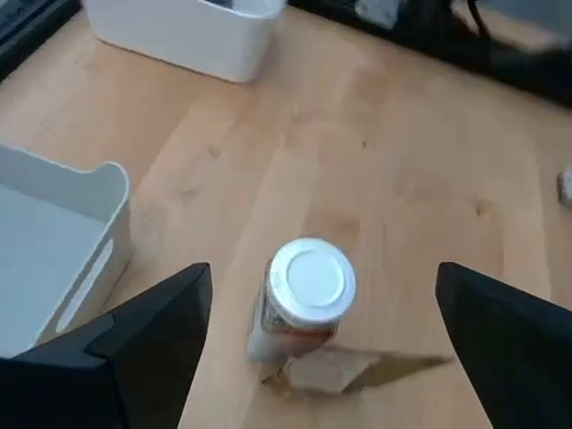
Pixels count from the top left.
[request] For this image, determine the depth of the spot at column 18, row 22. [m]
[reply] ~0.362 m
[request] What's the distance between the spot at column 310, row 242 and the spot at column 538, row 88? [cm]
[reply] ~47.0 cm
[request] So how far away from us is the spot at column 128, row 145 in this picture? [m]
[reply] ~0.337 m
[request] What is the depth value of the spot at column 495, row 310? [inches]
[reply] ~3.1 in
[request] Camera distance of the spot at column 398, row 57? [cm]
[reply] ~48.9 cm
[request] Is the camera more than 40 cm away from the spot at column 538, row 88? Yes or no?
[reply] yes
